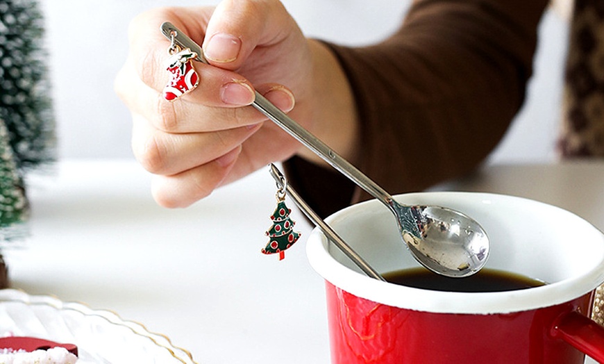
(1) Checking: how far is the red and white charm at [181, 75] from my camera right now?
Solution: 382 millimeters
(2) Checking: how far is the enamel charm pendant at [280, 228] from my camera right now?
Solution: 362 millimeters
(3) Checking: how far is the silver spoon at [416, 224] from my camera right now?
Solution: 379 millimeters
